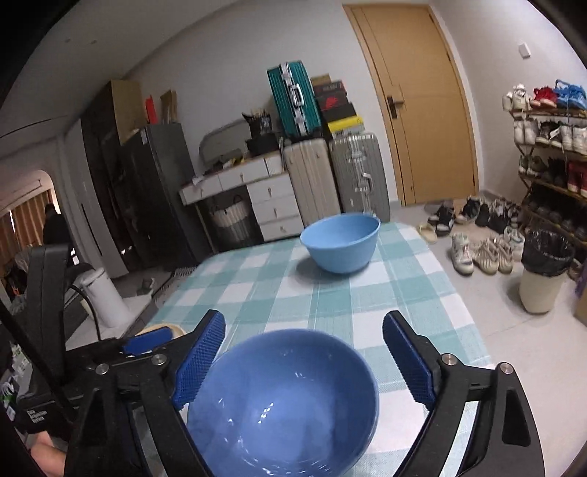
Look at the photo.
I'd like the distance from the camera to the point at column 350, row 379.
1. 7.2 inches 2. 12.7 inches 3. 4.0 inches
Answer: 1
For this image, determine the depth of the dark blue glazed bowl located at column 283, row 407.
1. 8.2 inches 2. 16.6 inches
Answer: 1
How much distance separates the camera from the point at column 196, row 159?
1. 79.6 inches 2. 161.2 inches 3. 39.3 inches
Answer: 1
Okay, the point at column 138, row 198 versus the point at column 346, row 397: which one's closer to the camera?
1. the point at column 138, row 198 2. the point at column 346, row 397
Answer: 2
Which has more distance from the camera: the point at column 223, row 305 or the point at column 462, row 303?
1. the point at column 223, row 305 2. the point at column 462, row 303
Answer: 1
